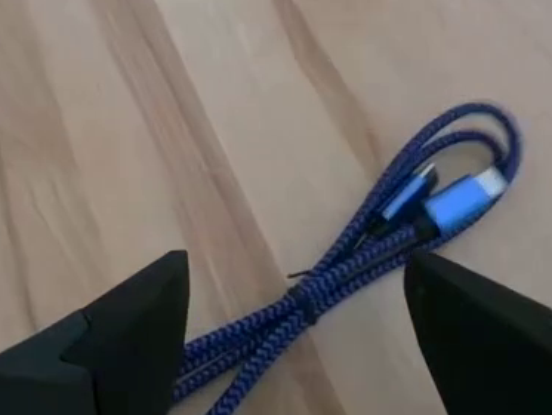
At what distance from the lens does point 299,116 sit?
0.164 meters

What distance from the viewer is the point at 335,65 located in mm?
170

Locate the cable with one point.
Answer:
[395,234]

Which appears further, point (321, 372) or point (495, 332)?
point (321, 372)

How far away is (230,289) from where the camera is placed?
145 millimetres

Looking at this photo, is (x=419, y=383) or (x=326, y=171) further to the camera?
(x=326, y=171)

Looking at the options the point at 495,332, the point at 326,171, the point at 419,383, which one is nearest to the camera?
the point at 495,332

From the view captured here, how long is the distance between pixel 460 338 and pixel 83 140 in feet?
0.446

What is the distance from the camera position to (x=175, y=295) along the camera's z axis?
8.9cm

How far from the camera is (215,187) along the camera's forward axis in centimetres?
15.6

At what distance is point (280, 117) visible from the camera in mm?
164

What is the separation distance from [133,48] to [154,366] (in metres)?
0.135

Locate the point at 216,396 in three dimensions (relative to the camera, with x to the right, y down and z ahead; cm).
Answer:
(-1.7, 5.3, 13.5)

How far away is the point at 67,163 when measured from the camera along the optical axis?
16.1 cm

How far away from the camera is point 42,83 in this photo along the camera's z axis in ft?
0.567

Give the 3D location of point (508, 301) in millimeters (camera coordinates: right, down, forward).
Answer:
(37, 15, 79)

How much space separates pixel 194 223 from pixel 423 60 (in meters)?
0.098

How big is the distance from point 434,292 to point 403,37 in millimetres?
113
